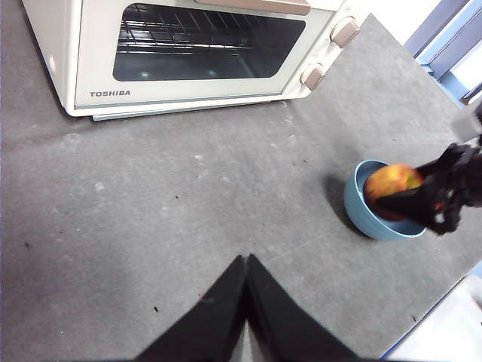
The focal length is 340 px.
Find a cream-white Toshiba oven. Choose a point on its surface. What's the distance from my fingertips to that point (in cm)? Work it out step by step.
Where the fingertips would meet: pixel (249, 263), depth ≈ 12.3 cm
Cream-white Toshiba oven: pixel (123, 58), depth ≈ 32.9 cm
Ahead = object depth − fingertip depth = 32.9 − 12.3 = 20.6 cm
Right of the fingertips ≈ -11.9 cm
Down from the fingertips ≈ -14.7 cm
Total distance = √(ahead² + right² + down²) = √(20.6² + (-11.9)² + (-14.7)²) = 28.0 cm
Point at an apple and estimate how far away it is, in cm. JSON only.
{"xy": [392, 179], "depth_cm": 44.3}
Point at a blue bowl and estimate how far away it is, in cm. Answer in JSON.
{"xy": [380, 229], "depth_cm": 42.8}
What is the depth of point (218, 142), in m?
0.465
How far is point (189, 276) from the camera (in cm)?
34.3
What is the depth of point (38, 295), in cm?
28.0
